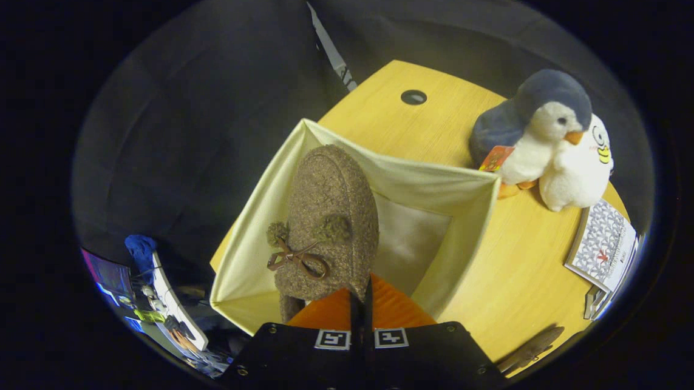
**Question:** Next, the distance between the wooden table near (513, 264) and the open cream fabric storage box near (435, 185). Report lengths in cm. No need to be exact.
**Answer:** 23

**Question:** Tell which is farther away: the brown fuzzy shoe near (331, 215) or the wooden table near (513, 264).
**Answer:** wooden table

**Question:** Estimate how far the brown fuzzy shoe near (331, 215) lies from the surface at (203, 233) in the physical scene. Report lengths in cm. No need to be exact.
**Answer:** 89

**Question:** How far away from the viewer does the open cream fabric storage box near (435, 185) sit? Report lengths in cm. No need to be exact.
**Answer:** 16

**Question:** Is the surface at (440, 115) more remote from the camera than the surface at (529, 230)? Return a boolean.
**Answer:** true

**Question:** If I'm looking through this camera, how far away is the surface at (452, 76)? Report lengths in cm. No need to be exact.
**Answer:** 37

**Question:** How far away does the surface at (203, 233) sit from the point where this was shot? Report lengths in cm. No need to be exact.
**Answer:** 72

